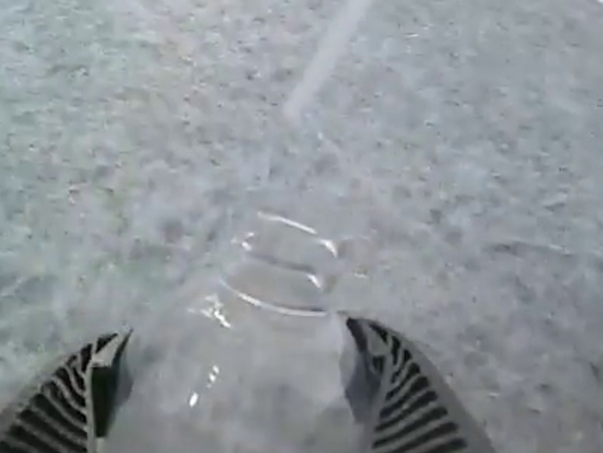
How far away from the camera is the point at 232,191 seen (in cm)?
25.7

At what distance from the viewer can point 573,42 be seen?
46.8cm

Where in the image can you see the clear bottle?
(277,265)

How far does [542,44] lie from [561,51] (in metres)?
0.01

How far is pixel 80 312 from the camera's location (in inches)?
8.31

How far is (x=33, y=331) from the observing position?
204 millimetres

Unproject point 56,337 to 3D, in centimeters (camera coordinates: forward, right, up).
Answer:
(20.4, -7.4, -3.4)

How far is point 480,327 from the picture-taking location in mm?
276

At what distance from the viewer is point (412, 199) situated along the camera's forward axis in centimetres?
30.6

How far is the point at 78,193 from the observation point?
0.24 meters

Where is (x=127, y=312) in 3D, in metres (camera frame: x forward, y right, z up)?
(0.214, -0.055, -0.027)

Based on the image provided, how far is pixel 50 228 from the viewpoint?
8.90 inches
